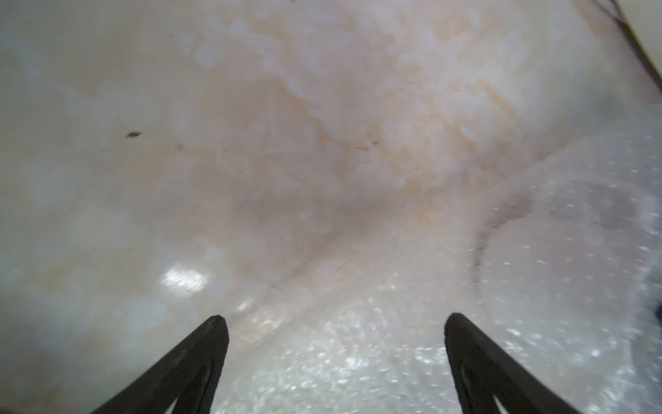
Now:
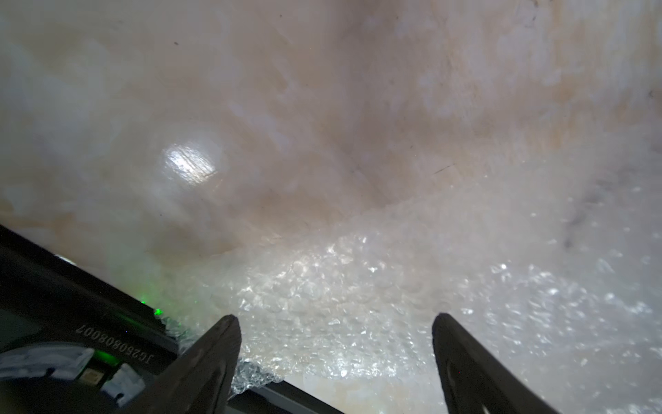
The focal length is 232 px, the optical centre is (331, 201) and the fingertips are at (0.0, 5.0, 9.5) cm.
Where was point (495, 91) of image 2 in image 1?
[360, 204]
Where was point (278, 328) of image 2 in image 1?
out of view
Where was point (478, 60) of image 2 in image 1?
[339, 192]
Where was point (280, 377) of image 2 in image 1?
out of view
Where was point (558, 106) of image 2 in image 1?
[414, 197]
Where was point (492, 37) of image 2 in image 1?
[343, 176]
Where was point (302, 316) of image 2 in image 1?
out of view
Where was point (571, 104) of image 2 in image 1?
[423, 193]
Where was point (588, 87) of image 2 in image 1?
[431, 179]
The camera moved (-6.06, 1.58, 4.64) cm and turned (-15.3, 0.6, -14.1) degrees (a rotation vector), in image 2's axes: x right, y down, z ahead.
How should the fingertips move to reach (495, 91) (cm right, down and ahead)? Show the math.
Match in image 1: (360, 204)
Lens distortion: small
Corrected for the turn = (360, 204) rotated by (15.3, -0.6, 14.1) degrees = (364, 148)
Shift in x = 364 - 495 = -131 px
Pixels from centre = 364 - 331 = 33 px
Depth = (focal length · move right - pixels from centre · move ahead) / shift = (232 · (-6.06) - 33 · 4.64) / (-131) = (-1405.92 - 153.12) / (-131) = -1559.04 / (-131) = 11.9 cm
Right of the camera ≈ 8.5 cm
Down from the camera ≈ -5.3 cm
Offset = (right, down, depth) - fingertips = (8.5, -5.3, 11.9) - (0.0, 5.0, 9.5) = (8.5, -10.3, 2.4) cm
Between the fingers? no
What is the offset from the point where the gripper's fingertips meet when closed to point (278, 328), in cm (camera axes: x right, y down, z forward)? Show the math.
Match in image 1: out of view, so can't triangulate
Estimated depth ≈ 13.6 cm
Right of the camera ≈ -3.1 cm
Down from the camera ≈ 7.0 cm
Offset = (right, down, depth) - fingertips = (-3.1, 7.0, 13.6) - (0.0, 5.0, 9.5) = (-3.1, 2.0, 4.1) cm
Between the fingers? no
